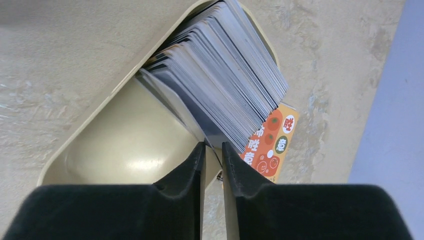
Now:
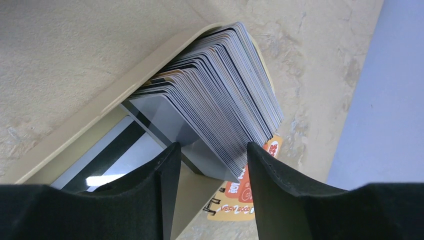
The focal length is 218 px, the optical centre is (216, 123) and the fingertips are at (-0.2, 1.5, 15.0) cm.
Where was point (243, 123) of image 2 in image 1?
[244, 93]
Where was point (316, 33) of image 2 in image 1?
[333, 2]
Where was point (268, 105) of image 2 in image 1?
[269, 73]
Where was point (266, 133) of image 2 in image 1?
[269, 102]
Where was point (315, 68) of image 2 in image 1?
[334, 40]
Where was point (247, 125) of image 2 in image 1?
[248, 95]
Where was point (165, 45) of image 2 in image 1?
[171, 18]
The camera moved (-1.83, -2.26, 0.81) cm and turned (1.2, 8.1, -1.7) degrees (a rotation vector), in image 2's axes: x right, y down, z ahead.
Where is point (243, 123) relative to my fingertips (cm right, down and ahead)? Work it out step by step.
Same point in image 1: (244, 93)
Lens distortion: small
Without the rotation = (244, 93) rotated by (-1.2, -8.1, 1.7) degrees = (214, 98)
Parallax in x = 214 - 243 = -29 px
Pixels from centre = 214 - 216 = -2 px
Depth = (focal length * move right - pixels from centre * move ahead) / parallax = (218 * (-1.83) - (-2) * 0.81) / (-29) = (-398.94 - (-1.62)) / (-29) = -397.32 / (-29) = 13.7 cm
Right of the camera = (x - centre x) * depth / focal length = (243 - 216) * 13.7 / 218 = 1.7 cm
Down from the camera = (y - centre y) * depth / focal length = (123 - 123) * 13.7 / 218 = 0.0 cm
Offset = (right, down, depth) - fingertips = (1.7, 0.0, 13.7) - (-0.2, 1.5, 15.0) = (1.9, -1.5, -1.3) cm
Is that point where the fingertips would close? no
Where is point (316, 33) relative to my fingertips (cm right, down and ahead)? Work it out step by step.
Same point in image 1: (333, 2)
Lens distortion: small
Without the rotation = (333, 2) rotated by (-1.2, -8.1, 1.7) degrees = (298, 18)
Parallax in x = 298 - 316 = -18 px
Pixels from centre = 298 - 216 = 82 px
Depth = (focal length * move right - pixels from centre * move ahead) / parallax = (218 * (-1.83) - 82 * 0.81) / (-18) = (-398.94 - 66.42) / (-18) = -465.36 / (-18) = 25.9 cm
Right of the camera ~ 12.0 cm
Down from the camera ~ -10.8 cm
Offset = (right, down, depth) - fingertips = (12.0, -10.8, 25.9) - (-0.2, 1.5, 15.0) = (12.2, -12.3, 10.9) cm
Is that point where the fingertips would close? no
